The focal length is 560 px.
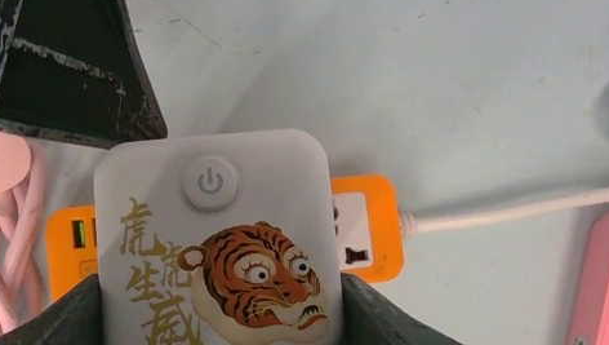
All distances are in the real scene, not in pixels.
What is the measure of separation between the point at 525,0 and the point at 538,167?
0.088 metres

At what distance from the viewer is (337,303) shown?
0.126 metres

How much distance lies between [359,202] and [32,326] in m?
0.176

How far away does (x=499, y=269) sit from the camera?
292 mm

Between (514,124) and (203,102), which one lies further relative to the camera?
(514,124)

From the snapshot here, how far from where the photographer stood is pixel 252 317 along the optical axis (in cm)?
12.1

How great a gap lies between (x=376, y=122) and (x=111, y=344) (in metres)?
0.204

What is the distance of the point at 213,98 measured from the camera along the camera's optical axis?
0.935ft

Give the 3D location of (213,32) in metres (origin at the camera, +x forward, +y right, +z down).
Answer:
(0.290, -0.048, -0.072)

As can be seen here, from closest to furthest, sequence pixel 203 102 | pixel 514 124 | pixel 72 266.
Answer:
pixel 72 266, pixel 203 102, pixel 514 124

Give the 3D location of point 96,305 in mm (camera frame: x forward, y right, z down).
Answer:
(121, -48, 30)

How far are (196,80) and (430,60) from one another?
4.77 inches

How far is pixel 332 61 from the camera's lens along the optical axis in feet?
0.974

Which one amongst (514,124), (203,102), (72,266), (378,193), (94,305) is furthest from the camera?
(514,124)

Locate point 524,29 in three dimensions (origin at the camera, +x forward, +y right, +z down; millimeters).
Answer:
(315, 113, -74)

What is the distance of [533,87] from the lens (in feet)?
1.018

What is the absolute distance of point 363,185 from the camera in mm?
258

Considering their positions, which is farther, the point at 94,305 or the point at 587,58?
the point at 587,58

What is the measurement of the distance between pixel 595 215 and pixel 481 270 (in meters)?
0.066

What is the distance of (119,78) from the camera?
17.6 cm

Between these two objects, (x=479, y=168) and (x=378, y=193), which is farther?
(x=479, y=168)

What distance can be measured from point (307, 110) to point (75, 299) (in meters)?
0.193

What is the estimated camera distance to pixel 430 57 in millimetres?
305
